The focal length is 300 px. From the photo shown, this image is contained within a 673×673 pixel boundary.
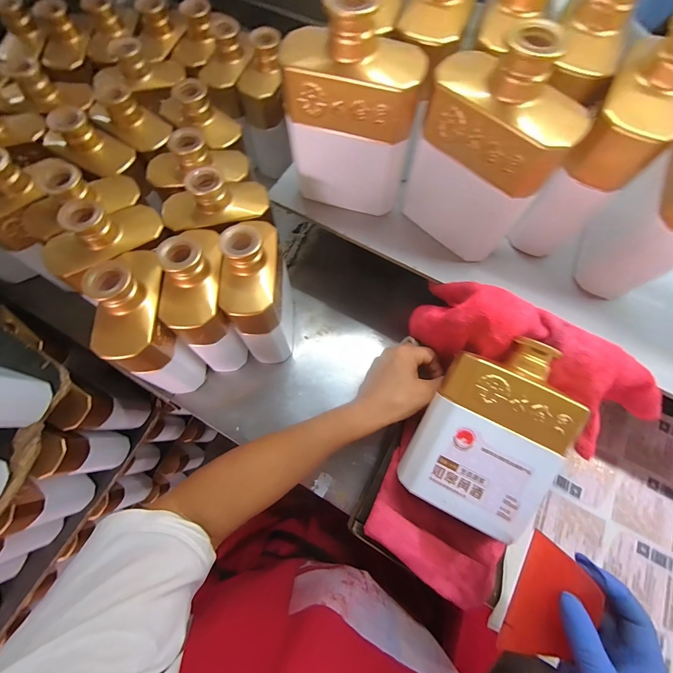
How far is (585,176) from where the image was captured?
24.4cm

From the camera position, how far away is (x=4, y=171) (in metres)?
0.301

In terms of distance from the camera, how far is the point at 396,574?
0.412 metres

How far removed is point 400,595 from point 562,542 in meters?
0.213

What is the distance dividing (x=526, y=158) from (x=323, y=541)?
0.447 m

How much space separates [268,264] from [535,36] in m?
0.242

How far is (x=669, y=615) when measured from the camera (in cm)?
31.4

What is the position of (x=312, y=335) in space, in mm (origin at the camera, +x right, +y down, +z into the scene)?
(-33, -1, 416)

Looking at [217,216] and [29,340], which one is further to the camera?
[29,340]

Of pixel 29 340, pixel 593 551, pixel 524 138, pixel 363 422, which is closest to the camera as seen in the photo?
pixel 524 138

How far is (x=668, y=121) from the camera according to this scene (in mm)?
207

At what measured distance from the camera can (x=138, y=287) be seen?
27.7 cm

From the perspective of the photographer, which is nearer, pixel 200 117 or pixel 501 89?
pixel 501 89

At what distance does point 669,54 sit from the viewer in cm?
20.2

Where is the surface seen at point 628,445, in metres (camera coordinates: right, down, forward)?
(0.356, 0.133, 0.372)

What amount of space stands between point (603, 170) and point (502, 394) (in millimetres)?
188

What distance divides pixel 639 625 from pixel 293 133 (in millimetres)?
474

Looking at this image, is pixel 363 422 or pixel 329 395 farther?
pixel 329 395

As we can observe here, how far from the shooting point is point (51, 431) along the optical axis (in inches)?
15.31

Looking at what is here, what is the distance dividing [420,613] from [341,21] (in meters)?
0.614

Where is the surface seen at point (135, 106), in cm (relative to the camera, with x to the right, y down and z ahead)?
(-23.1, -26.3, 35.0)

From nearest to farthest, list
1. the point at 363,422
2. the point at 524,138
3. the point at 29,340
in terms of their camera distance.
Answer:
the point at 524,138
the point at 363,422
the point at 29,340

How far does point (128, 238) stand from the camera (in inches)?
12.26
